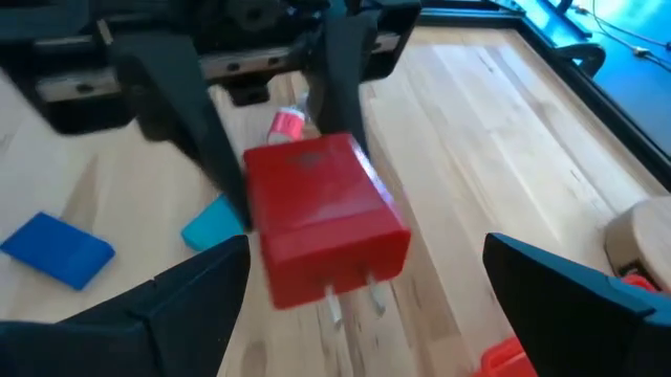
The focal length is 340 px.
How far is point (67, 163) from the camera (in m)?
0.30
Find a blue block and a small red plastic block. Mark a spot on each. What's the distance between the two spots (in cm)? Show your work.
Blue block: at (49, 245), depth ~ 23.7 cm
Small red plastic block: at (333, 234), depth ~ 9.6 cm
Offset in the image plane ~ 20.6 cm
Depth offset = 23.7 - 9.6 = 14.1 cm
Total distance = sqrt(offset in the image plane**2 + depth offset**2) = sqrt(20.6**2 + 14.1**2) = 25.0 cm
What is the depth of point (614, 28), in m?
2.75
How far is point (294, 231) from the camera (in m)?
0.10
